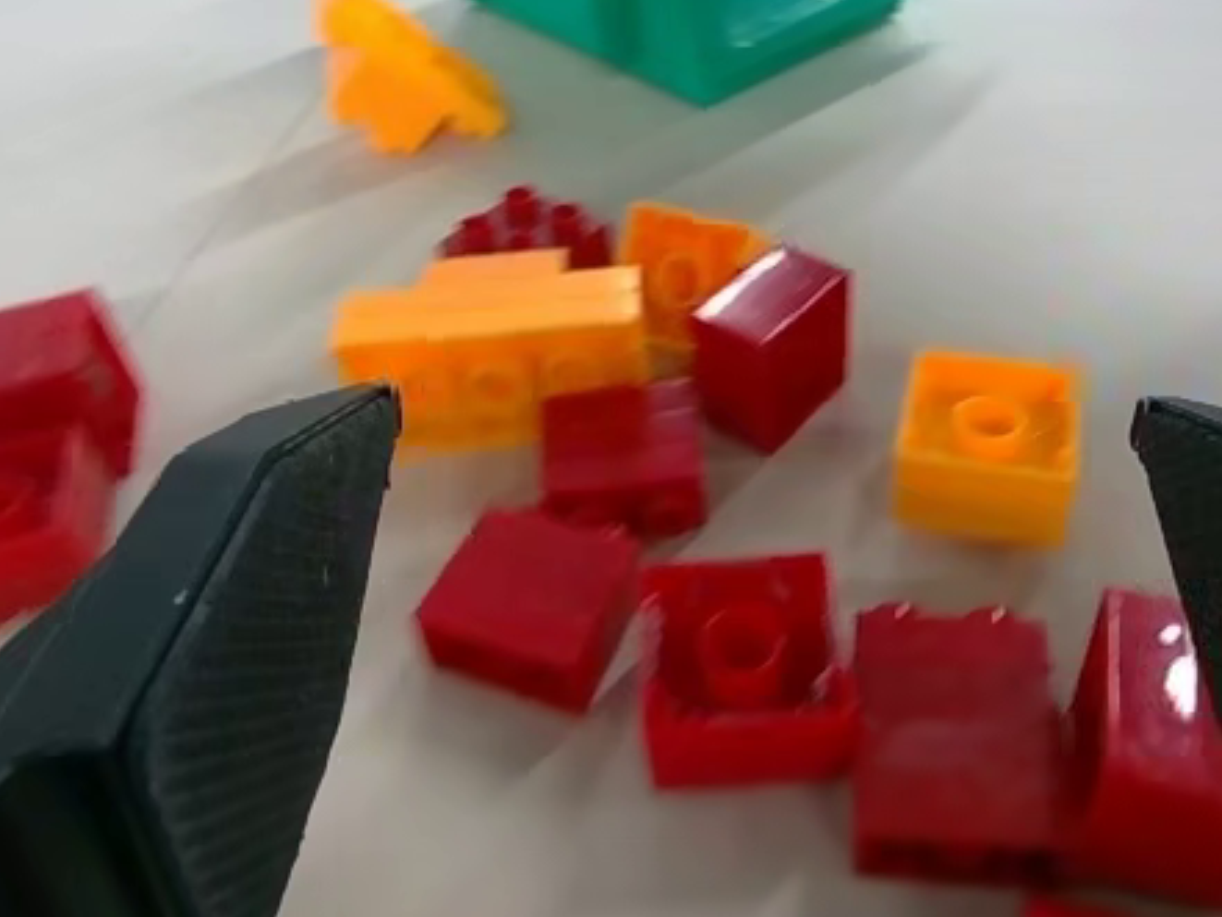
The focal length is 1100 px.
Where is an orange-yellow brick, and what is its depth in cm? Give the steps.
Pixel: (990, 425)
Endpoints: (977, 539), (999, 357)
Span in the image = sqrt((999 - 977)^2 + (539 - 357)^2) = 183 px
Actual span ≈ 3.8 cm
Depth = focal length * actual span / span in the image = 1100 * 3.8 / 183 = 22.8 cm
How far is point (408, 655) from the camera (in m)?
0.21
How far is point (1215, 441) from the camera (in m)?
0.09
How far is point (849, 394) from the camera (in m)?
0.26
